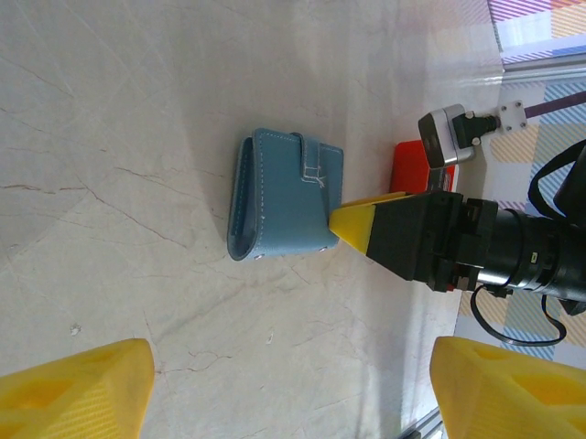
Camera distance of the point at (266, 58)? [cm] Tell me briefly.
About 21.9 cm from the camera.

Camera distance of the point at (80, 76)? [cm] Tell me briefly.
About 14.2 cm from the camera.

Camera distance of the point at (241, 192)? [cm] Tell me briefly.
About 20.9 cm from the camera.

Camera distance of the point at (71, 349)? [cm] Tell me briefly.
About 15.3 cm from the camera.

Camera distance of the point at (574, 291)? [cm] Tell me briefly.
About 23.8 cm from the camera.

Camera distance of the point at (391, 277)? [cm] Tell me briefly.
About 42.1 cm from the camera.

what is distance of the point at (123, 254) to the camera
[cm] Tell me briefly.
It's roughly 16.5 cm from the lens.

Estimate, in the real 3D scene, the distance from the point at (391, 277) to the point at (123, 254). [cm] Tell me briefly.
Somewhere around 32.7 cm.

